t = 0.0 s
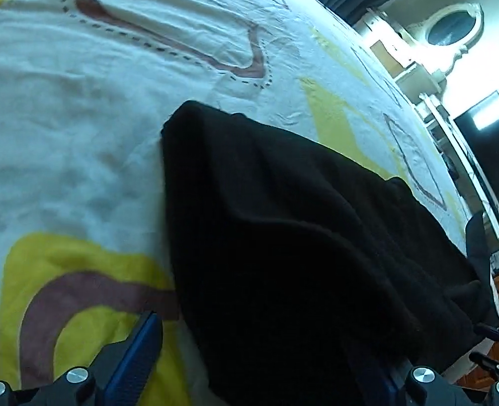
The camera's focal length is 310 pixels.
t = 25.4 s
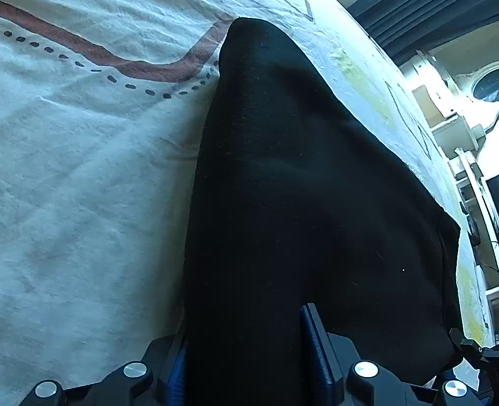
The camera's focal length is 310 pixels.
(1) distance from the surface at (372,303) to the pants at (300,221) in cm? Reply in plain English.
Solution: Straight line: 6.4 cm.
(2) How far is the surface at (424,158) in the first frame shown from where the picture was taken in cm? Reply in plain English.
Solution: Close to 66.4 cm.
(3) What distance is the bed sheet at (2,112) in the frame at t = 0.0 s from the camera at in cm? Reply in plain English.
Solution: 9.6 cm.
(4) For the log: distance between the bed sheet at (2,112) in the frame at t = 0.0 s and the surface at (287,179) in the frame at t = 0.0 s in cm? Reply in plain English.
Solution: Straight line: 13.6 cm.
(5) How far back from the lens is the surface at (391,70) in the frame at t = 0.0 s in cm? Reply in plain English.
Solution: It's roughly 224.4 cm from the lens.
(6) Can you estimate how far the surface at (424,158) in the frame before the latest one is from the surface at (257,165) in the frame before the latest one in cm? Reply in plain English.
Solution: That's roughly 67.8 cm.
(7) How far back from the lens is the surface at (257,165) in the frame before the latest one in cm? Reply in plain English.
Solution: The depth is 14.6 cm.
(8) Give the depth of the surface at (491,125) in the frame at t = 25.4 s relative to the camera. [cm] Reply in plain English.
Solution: That's 196.4 cm.
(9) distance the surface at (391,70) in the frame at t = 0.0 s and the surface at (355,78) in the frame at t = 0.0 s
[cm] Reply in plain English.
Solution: Somewhere around 212.6 cm.
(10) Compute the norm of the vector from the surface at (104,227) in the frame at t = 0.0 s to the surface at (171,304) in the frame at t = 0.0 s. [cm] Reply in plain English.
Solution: Estimated: 3.9 cm.
